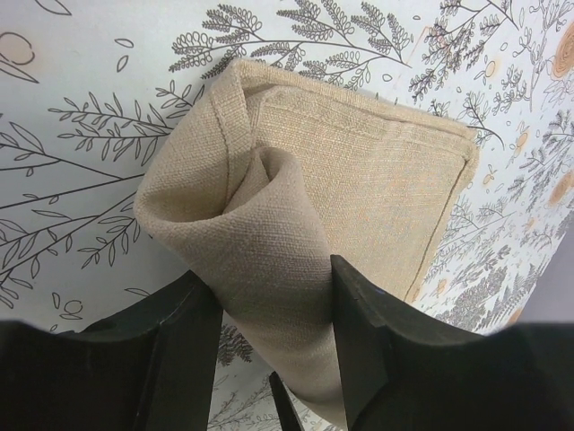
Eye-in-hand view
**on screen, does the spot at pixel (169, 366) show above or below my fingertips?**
below

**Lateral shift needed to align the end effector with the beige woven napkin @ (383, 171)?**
55 mm to the right

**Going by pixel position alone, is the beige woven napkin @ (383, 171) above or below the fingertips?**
above

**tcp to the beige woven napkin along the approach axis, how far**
56 mm

